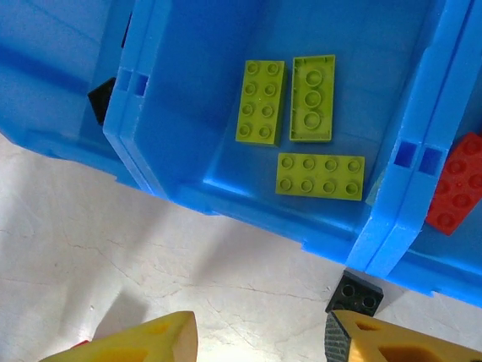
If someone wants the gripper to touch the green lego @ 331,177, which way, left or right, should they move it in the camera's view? Right.
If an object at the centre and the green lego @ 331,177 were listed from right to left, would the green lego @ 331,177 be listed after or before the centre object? Before.
